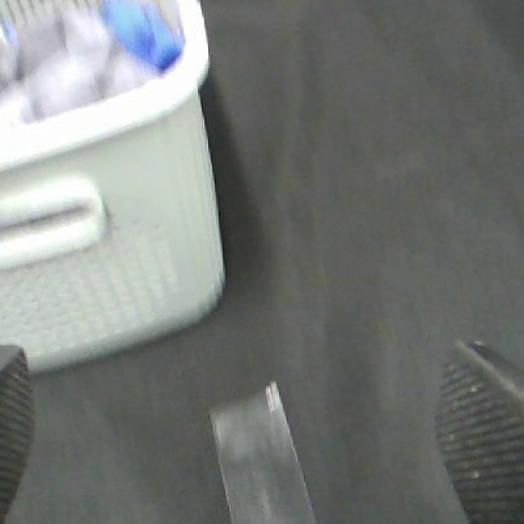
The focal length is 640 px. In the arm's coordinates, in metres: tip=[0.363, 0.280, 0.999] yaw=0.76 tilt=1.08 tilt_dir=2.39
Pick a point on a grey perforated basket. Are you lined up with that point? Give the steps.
Grey perforated basket: at (81, 263)
Where the gripper would land if it went straight down: below the image
Error right in the image ≈ -0.098 m
Error up in the image ≈ 0.161 m
Image right, in the arm's axes = (cos(yaw), sin(yaw)) = (cos(0.76), sin(0.76)) = (0.725, 0.689)
Image up, in the arm's axes = (-sin(yaw), cos(yaw)) = (-0.689, 0.725)
Move = error right × image right + error up × image up = -0.098 × (0.725, 0.689) + 0.161 × (-0.689, 0.725) = (-0.182, 0.049) m
Goal = tip + move = (0.363, 0.280) + (-0.182, 0.049) = (0.181, 0.329) m
Distance to move = √((-0.182)² + 0.049²) = 0.188 m
Lined up (within 0.02 m)? 0.188 ≥ 0.02, so no
